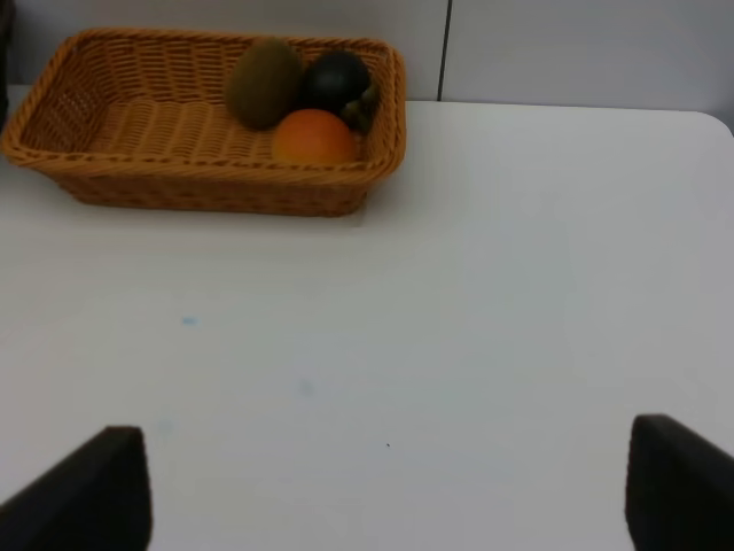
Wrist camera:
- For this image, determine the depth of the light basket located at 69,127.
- Close to 65.3 centimeters.
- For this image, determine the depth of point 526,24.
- Close to 68.0 centimeters.
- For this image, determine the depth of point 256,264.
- Close to 56.7 centimeters.
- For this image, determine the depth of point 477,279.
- Close to 55.9 centimeters.
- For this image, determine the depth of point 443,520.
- Close to 42.2 centimeters.
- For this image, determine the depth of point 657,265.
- Close to 57.2 centimeters.
